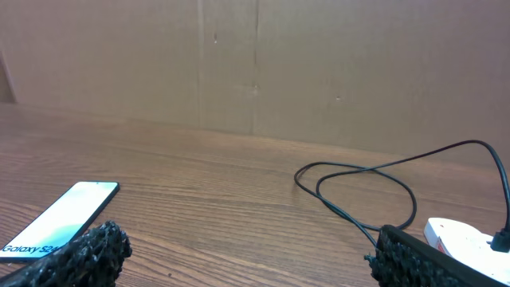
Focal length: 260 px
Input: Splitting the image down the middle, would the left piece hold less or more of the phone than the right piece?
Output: more
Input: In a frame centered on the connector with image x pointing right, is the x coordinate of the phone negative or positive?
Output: negative
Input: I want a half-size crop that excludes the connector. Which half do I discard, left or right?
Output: right
